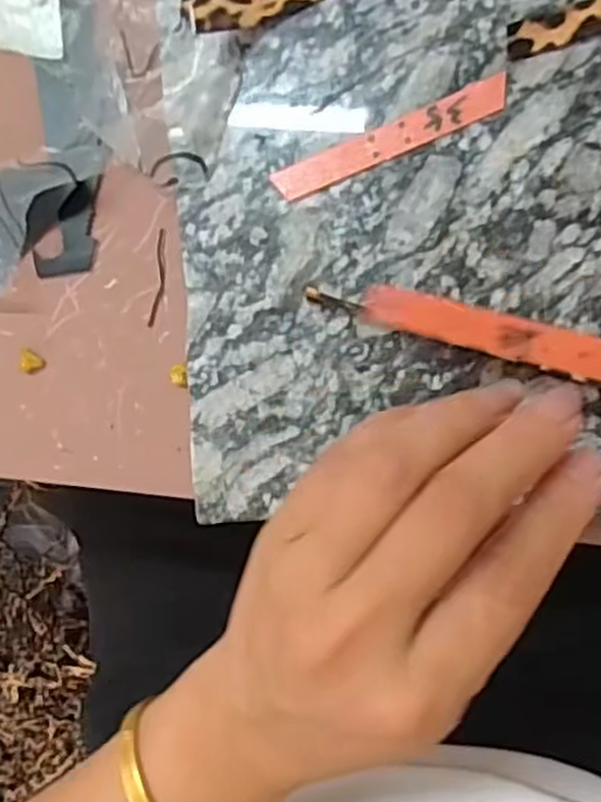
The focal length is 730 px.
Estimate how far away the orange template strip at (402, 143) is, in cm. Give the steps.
Opposite edges: (278, 190), (507, 89)
True span ≈ 8.8 cm
Apparent span = √((507 − 278)² + (190 − 89)²) = 250 px
Depth = focal length × true span ÷ apparent span = 730 × 8.8 ÷ 250 = 25.7 cm
